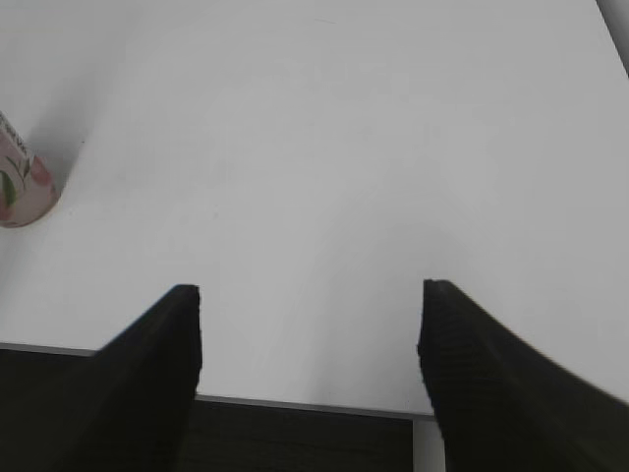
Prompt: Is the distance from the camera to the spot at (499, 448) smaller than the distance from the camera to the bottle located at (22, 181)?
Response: Yes.

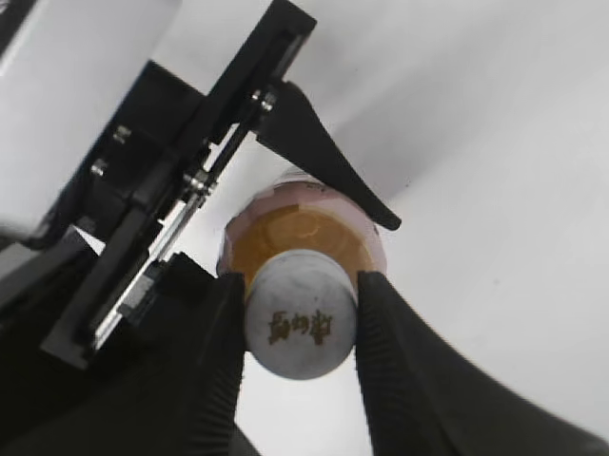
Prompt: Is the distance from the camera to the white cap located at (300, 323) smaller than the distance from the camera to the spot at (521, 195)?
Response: Yes.

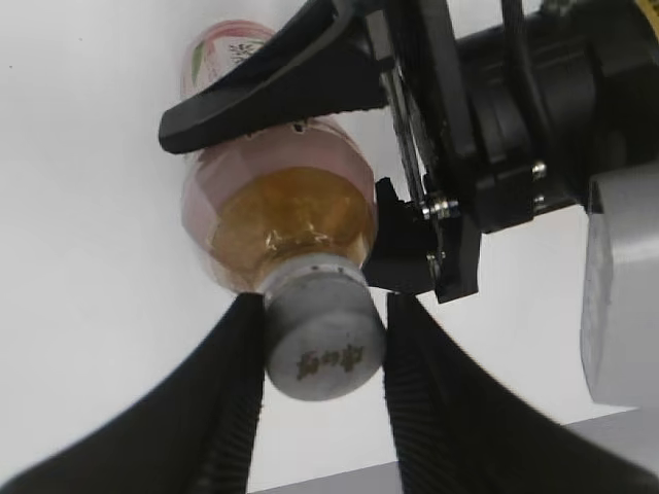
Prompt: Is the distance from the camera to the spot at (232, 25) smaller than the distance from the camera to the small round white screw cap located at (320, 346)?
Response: No.

